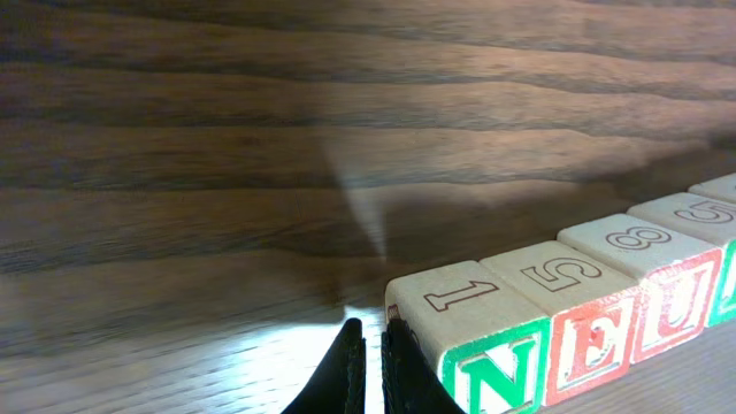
Depth estimate for the surface at (60, 271), please.
7.5 centimeters.
Depth estimate for the surface at (230, 46), please.
7.3 centimeters.
Depth estimate for the surface at (215, 338), please.
9.0 centimeters.
Depth estimate for the surface at (79, 146), please.
7.0 centimeters.
